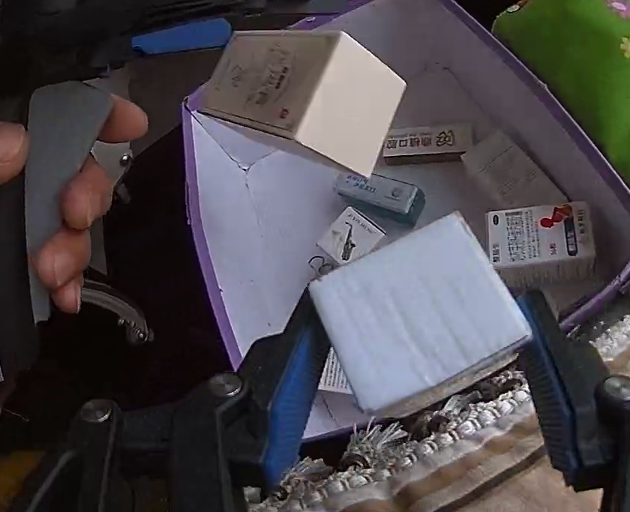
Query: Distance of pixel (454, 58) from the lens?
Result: about 0.380 m
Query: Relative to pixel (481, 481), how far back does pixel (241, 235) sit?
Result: about 0.255 m
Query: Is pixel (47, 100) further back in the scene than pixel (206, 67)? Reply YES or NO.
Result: NO
